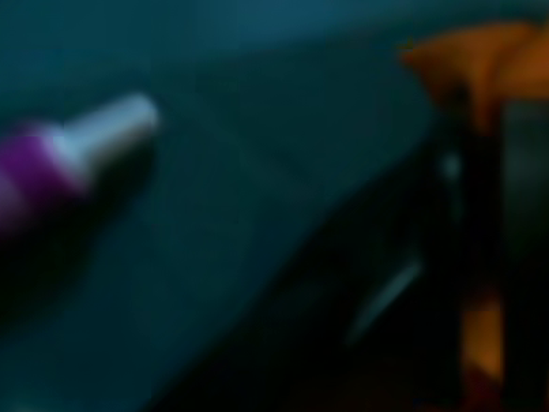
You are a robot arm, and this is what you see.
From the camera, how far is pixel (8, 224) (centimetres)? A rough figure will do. about 15 centimetres
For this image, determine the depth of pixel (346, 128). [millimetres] about 158 millimetres
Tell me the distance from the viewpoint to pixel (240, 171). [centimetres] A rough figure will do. about 16 centimetres
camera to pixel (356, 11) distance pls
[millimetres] about 154 millimetres
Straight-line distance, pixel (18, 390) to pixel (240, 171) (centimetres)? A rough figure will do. about 6 centimetres
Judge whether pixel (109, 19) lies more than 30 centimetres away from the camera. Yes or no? no
